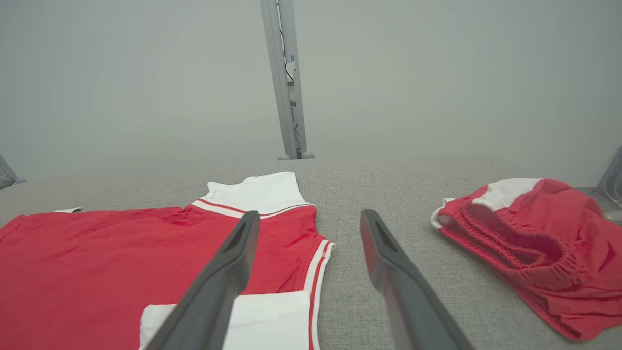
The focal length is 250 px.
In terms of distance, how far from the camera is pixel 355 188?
1.140ft

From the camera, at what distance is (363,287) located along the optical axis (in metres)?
0.213

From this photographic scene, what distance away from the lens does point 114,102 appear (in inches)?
27.80

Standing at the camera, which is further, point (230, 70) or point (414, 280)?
point (230, 70)

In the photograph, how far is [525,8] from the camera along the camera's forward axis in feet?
1.860

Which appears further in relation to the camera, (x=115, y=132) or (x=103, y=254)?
(x=115, y=132)

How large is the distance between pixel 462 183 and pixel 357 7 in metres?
0.475

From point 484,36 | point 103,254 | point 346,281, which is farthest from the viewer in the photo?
point 484,36

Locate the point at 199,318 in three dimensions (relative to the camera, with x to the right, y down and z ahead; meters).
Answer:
(-0.029, 0.037, 0.061)

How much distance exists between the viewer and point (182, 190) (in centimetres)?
38.2

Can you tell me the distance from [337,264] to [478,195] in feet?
0.528

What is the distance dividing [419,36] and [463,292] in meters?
0.600

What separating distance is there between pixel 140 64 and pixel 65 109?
11.67 inches

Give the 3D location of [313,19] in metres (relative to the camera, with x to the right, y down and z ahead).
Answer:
(0.006, -0.363, 0.613)

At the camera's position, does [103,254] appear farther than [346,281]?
Yes

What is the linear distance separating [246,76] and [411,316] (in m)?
0.702

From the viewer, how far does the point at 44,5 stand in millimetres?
596

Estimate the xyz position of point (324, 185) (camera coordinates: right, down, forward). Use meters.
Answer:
(0.019, 0.015, 0.361)

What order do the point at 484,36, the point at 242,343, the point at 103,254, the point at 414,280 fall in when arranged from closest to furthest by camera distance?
the point at 414,280 < the point at 242,343 < the point at 103,254 < the point at 484,36

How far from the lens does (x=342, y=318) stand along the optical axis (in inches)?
7.54

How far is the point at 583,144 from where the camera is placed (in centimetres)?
69.9

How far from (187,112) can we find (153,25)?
0.215 m

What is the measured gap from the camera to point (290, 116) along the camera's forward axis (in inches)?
28.43
